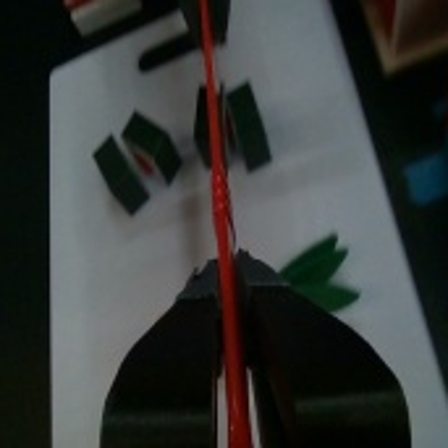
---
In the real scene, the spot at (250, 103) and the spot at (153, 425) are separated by 25.2 cm, point to point.
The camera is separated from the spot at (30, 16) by 46.1 cm.
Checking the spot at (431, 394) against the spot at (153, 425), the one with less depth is the spot at (153, 425).
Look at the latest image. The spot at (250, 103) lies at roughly 30.2 cm from the camera.
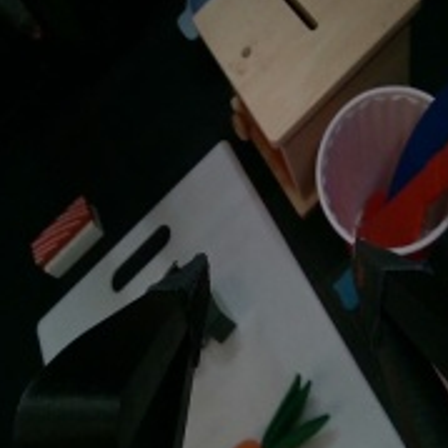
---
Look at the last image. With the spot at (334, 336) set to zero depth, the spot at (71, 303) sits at 12.9 cm.
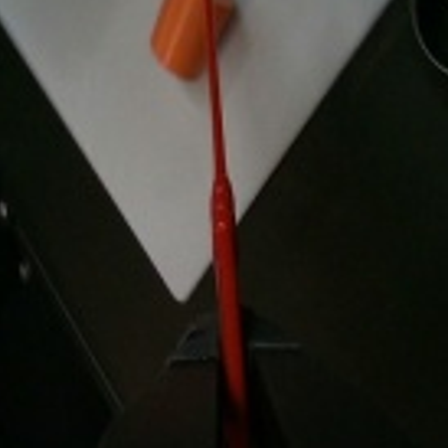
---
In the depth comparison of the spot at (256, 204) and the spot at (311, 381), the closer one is the spot at (311, 381).
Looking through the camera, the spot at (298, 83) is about 28.2 cm away.
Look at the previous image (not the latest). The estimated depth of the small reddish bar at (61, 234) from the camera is 46.2 cm.
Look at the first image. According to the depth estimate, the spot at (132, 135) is 32.2 cm from the camera.
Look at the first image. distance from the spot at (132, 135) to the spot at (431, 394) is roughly 24.6 cm
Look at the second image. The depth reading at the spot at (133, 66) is 56.7 cm.
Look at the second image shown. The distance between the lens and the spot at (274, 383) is 34.3 cm.
